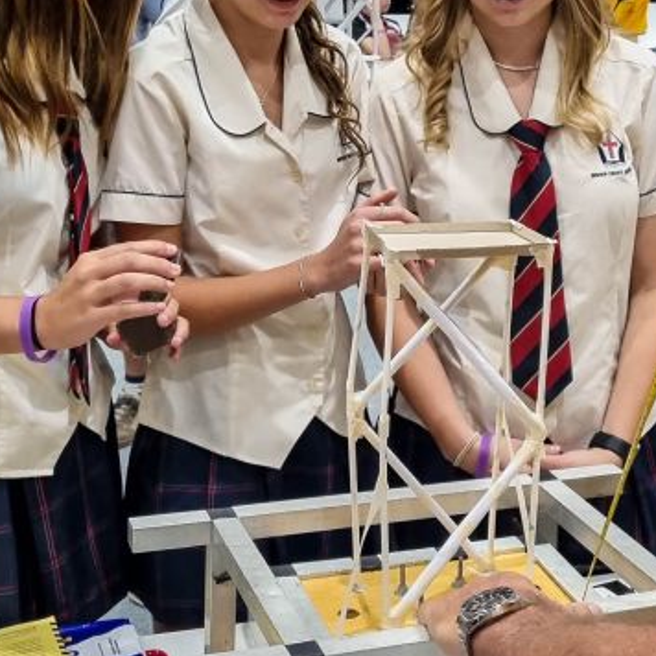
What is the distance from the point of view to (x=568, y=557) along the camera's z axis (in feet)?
5.39

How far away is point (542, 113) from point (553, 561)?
0.76 m

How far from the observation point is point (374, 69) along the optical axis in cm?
199

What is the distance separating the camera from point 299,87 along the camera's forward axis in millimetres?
1794

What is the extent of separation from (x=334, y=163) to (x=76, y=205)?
37 centimetres

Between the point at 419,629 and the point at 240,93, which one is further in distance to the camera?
the point at 240,93

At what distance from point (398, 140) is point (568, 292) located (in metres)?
0.33

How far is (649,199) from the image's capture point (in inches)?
76.0

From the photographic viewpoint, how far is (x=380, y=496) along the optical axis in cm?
124

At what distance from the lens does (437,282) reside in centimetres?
182

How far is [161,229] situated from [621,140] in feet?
2.24

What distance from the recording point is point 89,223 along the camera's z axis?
168cm

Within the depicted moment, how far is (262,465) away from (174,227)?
1.11 feet

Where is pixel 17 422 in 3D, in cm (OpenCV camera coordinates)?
(-38, 12, 162)

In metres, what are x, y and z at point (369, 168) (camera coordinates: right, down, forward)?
(0.06, -0.23, 1.85)

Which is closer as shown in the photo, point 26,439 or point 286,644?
point 286,644

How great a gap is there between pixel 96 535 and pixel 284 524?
49 cm

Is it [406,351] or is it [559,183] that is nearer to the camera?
[406,351]

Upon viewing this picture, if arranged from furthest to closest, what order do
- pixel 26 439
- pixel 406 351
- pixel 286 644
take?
pixel 26 439 > pixel 406 351 > pixel 286 644

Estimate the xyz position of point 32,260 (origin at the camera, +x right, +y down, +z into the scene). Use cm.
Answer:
(-36, -8, 161)

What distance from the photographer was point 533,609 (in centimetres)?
104

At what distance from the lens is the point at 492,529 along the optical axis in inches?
49.4

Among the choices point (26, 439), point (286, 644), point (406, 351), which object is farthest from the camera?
point (26, 439)
